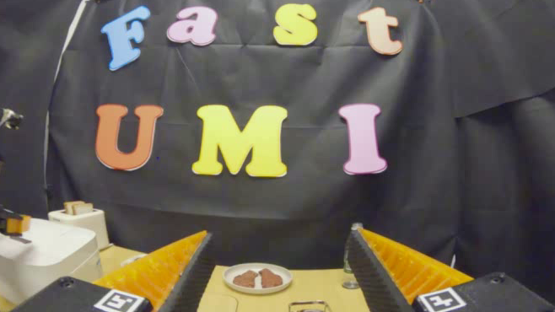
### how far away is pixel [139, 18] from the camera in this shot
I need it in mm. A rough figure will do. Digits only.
1052

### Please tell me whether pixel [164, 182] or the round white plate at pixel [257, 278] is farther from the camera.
pixel [164, 182]

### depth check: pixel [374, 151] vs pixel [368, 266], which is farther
pixel [374, 151]

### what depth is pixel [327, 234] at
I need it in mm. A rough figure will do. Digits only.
1019

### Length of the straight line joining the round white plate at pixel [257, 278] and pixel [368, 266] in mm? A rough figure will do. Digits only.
726

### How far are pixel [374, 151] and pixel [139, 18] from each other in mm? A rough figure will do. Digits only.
1301

